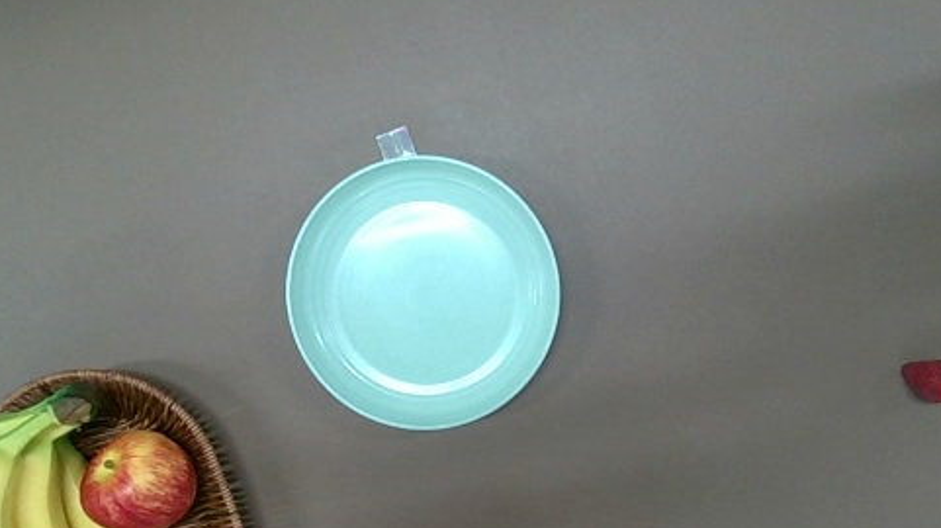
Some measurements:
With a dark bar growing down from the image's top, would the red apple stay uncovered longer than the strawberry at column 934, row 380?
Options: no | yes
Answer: yes
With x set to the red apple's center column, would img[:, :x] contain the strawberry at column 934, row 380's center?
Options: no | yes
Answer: no
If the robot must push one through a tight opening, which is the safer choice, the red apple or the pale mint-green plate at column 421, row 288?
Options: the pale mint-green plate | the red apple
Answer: the red apple
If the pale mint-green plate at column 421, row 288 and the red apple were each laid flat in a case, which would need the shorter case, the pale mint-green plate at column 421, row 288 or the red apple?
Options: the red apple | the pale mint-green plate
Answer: the red apple
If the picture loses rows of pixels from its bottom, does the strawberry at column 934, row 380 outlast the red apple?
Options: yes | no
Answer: yes
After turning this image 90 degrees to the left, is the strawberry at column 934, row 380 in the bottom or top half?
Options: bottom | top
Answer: top
